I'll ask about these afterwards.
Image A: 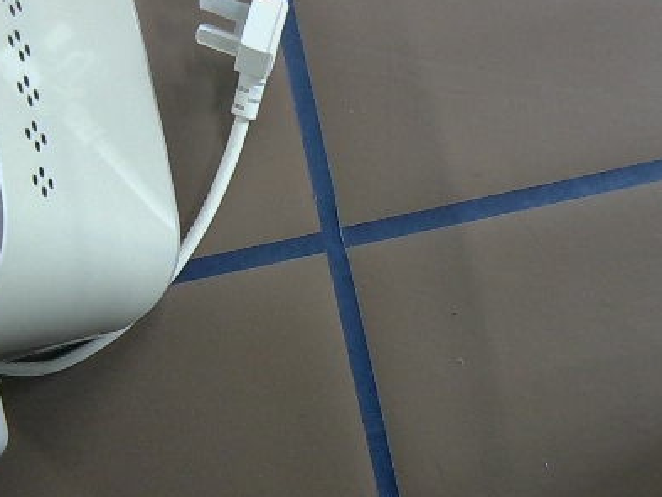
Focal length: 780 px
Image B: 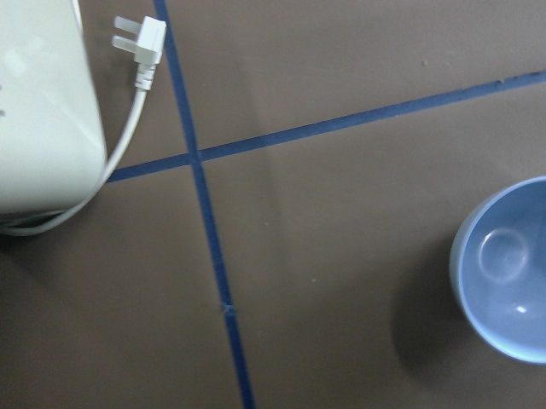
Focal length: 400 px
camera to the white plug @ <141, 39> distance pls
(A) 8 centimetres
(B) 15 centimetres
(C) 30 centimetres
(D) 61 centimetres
C

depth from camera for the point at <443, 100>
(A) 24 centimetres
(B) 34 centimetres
B

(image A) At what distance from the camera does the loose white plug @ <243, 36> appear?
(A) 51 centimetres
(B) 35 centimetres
B

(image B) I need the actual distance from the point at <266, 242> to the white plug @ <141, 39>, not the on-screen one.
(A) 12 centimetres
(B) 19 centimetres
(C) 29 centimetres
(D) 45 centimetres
B

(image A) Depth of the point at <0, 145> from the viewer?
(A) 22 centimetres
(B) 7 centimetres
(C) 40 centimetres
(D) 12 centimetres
A

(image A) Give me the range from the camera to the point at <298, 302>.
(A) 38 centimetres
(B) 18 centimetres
A

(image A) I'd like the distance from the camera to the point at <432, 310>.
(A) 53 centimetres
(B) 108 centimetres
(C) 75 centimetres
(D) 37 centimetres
D

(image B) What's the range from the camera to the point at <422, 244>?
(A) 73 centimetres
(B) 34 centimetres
B

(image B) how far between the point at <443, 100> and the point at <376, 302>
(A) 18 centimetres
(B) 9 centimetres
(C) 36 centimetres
A

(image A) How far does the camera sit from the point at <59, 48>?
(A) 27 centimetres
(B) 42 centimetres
A

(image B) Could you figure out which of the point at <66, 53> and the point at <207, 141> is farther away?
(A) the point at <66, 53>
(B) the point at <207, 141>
B

